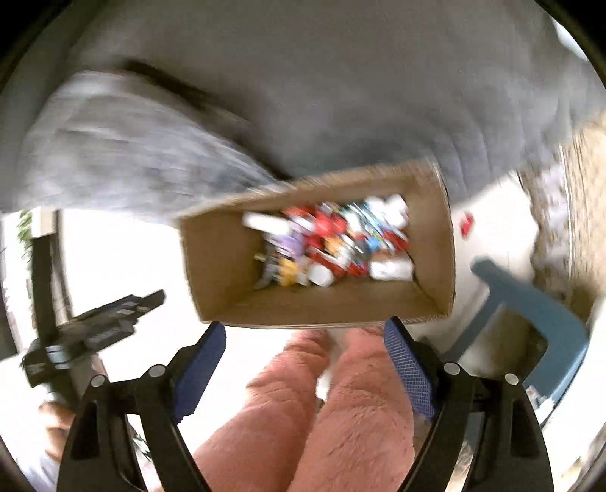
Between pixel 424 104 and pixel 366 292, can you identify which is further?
pixel 366 292

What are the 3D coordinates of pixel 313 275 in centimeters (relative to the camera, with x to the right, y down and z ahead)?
(1.9, 2.9, 54.5)

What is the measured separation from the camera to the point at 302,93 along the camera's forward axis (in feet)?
0.44

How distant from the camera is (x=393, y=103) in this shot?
0.15m

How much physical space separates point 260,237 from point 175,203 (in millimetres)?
260

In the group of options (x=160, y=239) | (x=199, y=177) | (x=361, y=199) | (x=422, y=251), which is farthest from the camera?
(x=160, y=239)

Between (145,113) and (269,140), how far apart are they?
0.13 metres

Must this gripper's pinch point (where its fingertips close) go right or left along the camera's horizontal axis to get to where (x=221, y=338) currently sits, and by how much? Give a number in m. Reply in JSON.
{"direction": "left", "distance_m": 0.044}

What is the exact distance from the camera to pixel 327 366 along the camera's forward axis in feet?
1.83

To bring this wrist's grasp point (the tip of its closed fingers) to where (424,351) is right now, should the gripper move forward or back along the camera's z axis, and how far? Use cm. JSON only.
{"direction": "back", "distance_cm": 4.6}

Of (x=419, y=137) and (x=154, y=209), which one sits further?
(x=154, y=209)

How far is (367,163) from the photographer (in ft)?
1.05

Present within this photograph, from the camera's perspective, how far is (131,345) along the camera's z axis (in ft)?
3.59

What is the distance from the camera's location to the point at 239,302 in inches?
18.27

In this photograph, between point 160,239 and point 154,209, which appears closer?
point 154,209

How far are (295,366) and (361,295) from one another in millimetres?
226

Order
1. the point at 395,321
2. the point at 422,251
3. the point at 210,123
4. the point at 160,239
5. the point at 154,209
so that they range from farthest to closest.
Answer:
the point at 160,239 → the point at 422,251 → the point at 154,209 → the point at 210,123 → the point at 395,321

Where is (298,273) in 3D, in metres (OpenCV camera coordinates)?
(-0.018, 0.027, 0.571)

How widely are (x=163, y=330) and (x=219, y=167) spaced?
1026 mm

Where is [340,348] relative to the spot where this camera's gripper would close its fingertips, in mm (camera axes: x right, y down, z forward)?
(102, 214, 514)

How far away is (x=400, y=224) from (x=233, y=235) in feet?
1.24

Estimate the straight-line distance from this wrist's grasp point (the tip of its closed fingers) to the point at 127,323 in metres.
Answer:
0.14

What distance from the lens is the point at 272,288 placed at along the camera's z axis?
55.8 centimetres

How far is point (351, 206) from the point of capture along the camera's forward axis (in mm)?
538

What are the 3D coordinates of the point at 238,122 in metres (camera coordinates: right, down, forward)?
(-0.055, -0.115, 0.160)

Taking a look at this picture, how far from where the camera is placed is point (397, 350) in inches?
3.91

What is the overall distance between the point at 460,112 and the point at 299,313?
35.0 cm
